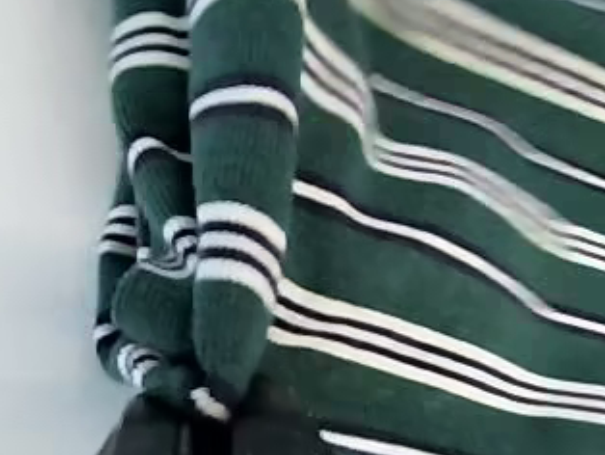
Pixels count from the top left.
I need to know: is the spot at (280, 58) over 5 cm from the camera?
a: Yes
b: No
a
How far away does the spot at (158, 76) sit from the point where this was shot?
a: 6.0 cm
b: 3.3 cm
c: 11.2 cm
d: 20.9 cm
c
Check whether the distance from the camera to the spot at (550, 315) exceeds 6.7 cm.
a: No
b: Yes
b
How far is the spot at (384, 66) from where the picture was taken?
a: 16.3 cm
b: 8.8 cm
a
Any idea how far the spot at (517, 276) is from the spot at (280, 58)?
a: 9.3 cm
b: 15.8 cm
a
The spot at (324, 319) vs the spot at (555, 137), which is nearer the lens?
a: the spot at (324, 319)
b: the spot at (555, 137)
a
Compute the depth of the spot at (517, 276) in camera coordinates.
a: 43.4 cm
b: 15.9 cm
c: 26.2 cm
b
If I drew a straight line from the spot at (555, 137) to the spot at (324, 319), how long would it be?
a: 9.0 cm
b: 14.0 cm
a
